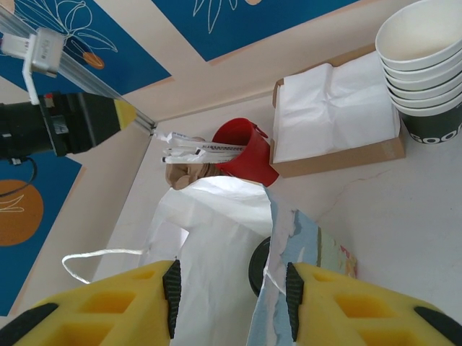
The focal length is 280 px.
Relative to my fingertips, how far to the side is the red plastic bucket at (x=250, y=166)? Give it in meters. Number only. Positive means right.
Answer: 0.03
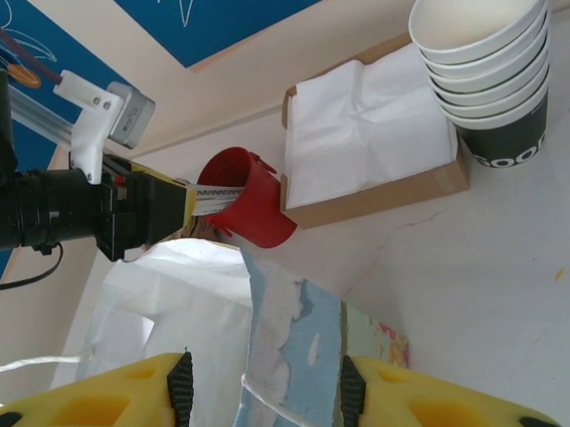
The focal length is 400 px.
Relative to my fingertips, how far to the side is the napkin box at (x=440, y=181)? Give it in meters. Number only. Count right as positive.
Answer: 0.18
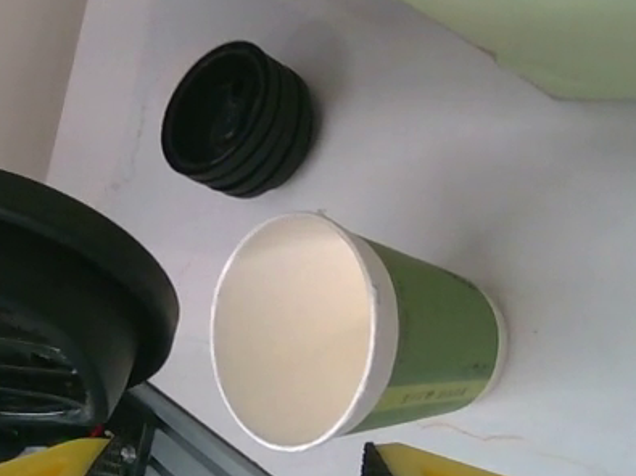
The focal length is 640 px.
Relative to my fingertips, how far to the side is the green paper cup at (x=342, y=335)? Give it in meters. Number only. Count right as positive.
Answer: 0.05
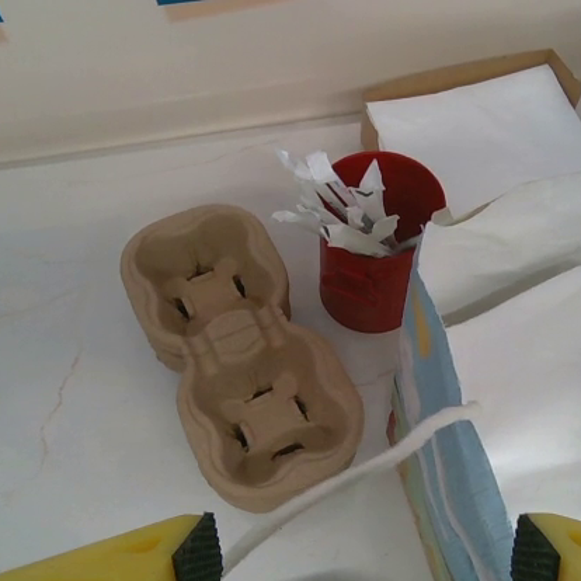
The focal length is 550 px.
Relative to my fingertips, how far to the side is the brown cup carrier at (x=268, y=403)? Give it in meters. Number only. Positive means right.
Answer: -0.06
